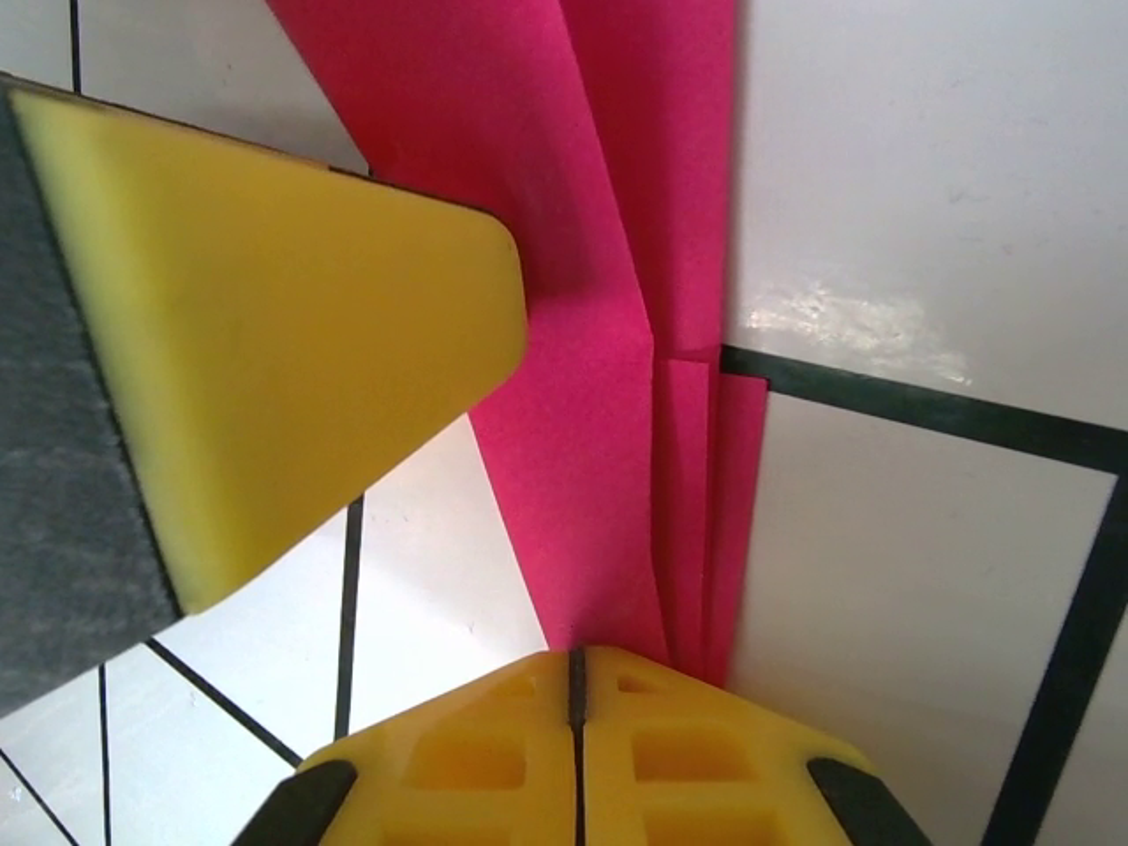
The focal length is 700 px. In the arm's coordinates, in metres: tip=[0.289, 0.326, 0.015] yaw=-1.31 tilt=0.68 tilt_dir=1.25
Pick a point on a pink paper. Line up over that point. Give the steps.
Pink paper: at (460, 97)
Where the gripper would land: (597, 674)
Offset right in the image ≈ -0.012 m
Offset up in the image ≈ 0.078 m
Image right, in the arm's axes = (cos(yaw), sin(yaw)) = (cos(-1.31), sin(-1.31)) = (0.258, -0.966)
Image up, in the arm's axes = (-sin(yaw), cos(yaw)) = (0.966, 0.258)
Move = offset right * image right + offset up * image up = -0.012 * (0.258, -0.966) + 0.078 * (0.966, 0.258) = (0.072, 0.032) m
Target = tip + move = (0.289, 0.326) + (0.072, 0.032) = (0.361, 0.358) m
Length of the move = sqrt(0.072^2 + 0.032^2) = 0.079 m
Lined up before the move (within 0.02 m)? 0.079 >= 0.02, so no
